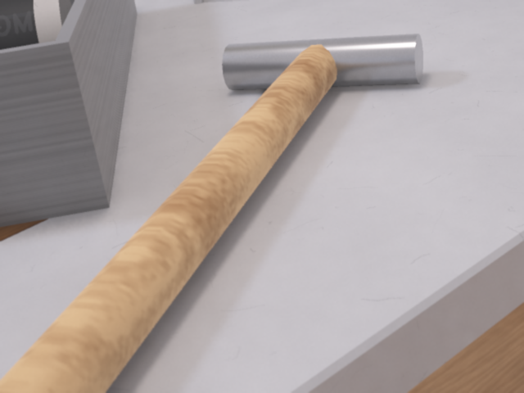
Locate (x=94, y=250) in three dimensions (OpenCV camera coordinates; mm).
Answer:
(-67, 21, 341)

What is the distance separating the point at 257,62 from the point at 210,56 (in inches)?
4.13

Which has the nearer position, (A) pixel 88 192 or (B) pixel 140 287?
(B) pixel 140 287

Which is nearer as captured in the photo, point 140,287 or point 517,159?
point 140,287

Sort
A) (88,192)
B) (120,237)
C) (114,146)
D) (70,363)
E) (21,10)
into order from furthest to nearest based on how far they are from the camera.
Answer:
1. (21,10)
2. (114,146)
3. (88,192)
4. (120,237)
5. (70,363)

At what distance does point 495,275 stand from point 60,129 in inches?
7.30

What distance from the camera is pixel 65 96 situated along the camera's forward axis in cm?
35.3

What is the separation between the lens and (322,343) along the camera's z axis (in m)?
0.26

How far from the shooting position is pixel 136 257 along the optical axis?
0.28 metres

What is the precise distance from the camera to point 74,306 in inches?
9.94

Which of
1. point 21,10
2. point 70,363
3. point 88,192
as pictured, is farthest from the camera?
point 21,10

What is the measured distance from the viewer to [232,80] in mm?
490

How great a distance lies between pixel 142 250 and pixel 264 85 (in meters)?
0.23

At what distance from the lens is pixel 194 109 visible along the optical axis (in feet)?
1.58

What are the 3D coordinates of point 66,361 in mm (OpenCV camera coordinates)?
(-53, 45, 231)

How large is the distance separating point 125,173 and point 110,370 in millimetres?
179

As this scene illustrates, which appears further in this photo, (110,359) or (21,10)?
(21,10)

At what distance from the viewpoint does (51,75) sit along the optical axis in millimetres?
349

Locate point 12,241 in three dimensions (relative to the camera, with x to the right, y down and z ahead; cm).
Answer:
(-10.5, 1.9, 36.0)

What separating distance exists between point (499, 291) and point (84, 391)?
150 mm

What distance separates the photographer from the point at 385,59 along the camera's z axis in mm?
455

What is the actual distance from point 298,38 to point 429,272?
330 mm

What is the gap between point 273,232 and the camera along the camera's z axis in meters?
0.33
